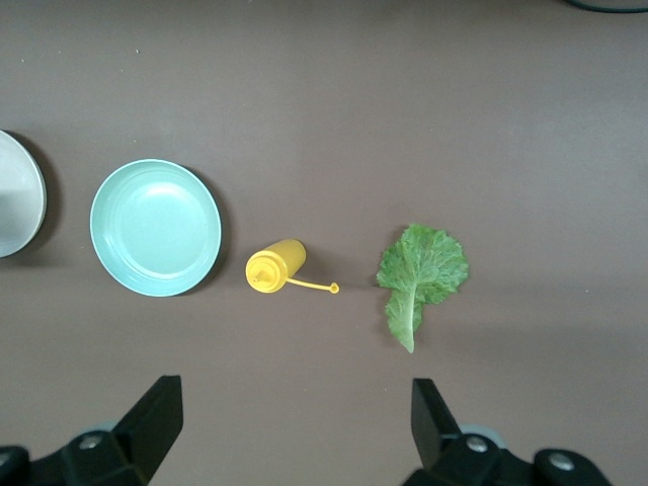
Euclidean distance to the yellow squeeze bottle from fingertips:
0.27 metres
fingertip-to-lettuce leaf distance:
0.40 metres
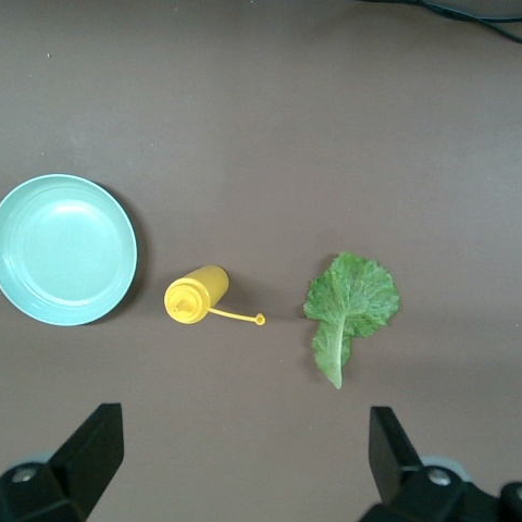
Euclidean distance to the lettuce leaf from fingertips:
0.40 metres
fingertip-to-yellow squeeze bottle distance:
0.27 metres
